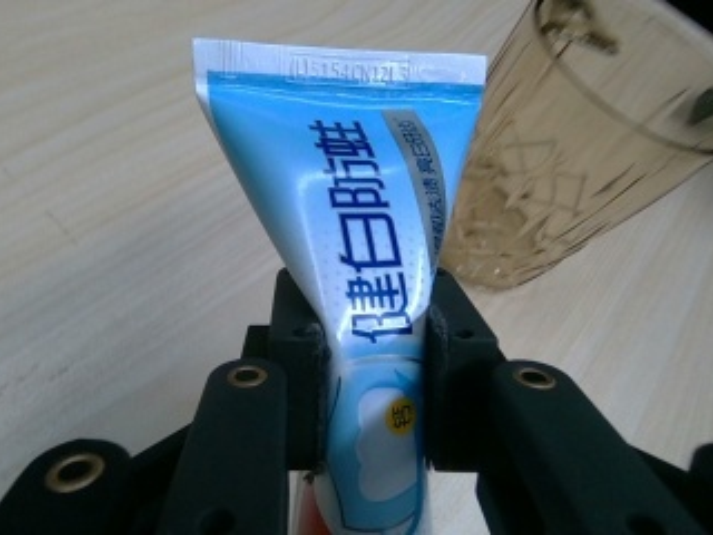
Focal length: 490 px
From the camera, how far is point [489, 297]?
22.8 centimeters
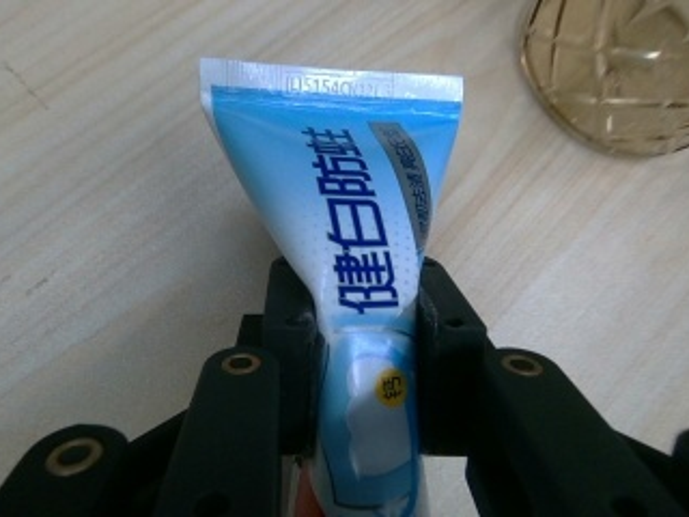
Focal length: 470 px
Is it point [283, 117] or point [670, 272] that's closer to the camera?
point [283, 117]
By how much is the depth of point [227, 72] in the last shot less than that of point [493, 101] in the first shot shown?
8.6 centimeters
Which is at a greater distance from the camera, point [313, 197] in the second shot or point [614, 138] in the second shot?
point [614, 138] in the second shot
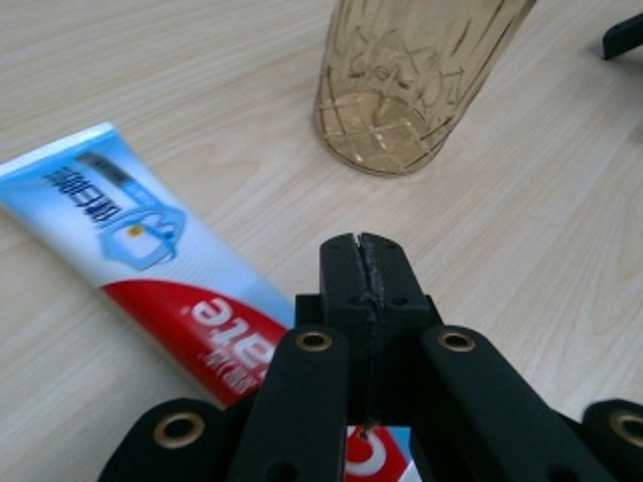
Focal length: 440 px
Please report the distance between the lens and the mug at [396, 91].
18.5 centimeters
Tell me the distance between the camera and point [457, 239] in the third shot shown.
21.3 centimeters
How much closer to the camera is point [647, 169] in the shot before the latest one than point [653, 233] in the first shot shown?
14.0 centimeters
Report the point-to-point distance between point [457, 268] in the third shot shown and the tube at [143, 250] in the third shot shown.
13.6 centimeters
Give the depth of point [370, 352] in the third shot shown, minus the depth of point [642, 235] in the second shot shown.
-7.2 centimeters
